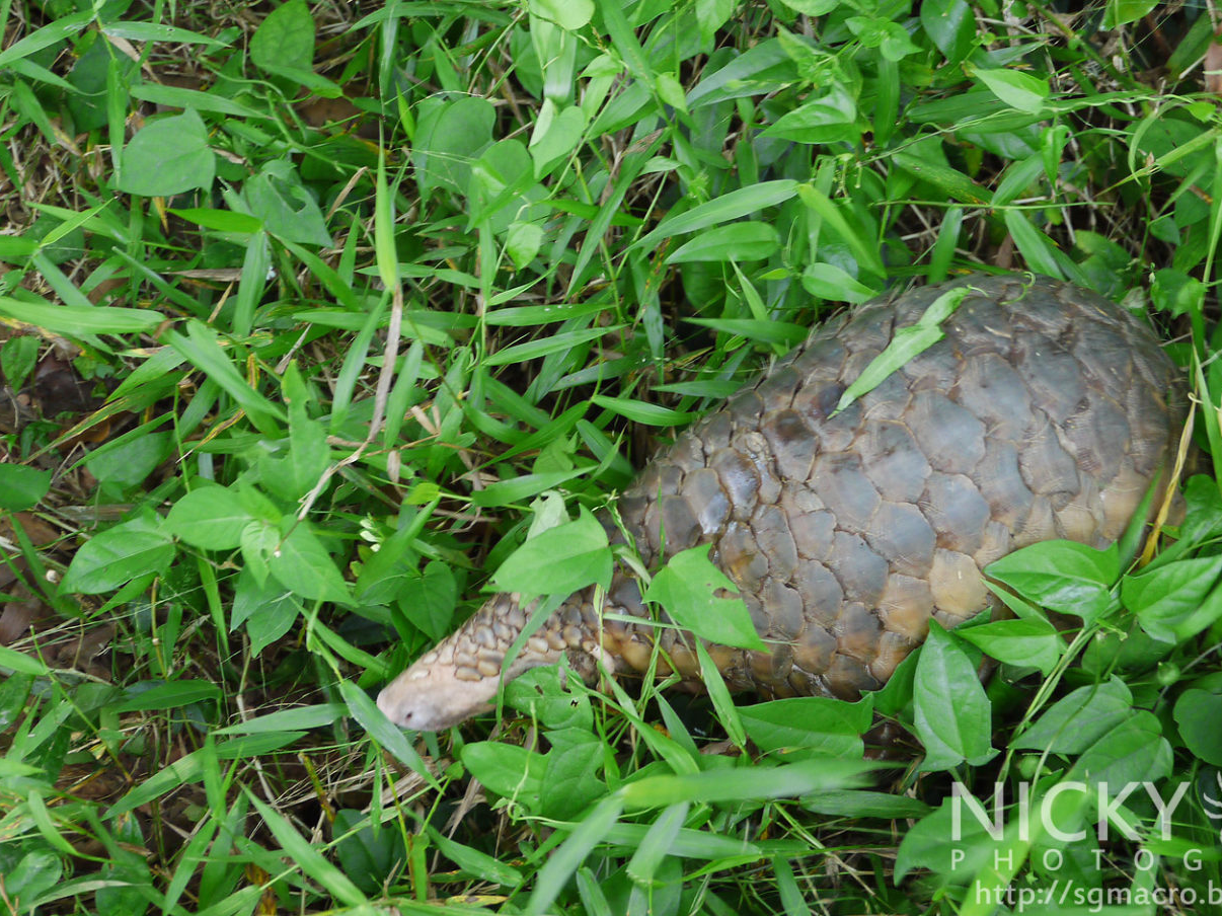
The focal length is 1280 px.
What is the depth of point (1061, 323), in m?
0.65
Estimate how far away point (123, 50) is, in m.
0.82
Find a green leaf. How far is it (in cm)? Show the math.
Location: (749, 783)
Edges: (621, 792), (876, 764)
Span in pixels = √((876 - 621)² + (792 - 764)²) = 257 px
Actual span ≈ 11.8 cm
Depth = focal length · actual span / span in pixels = 1280 · 11.8 / 257 = 58.8 cm
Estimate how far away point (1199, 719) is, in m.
0.63
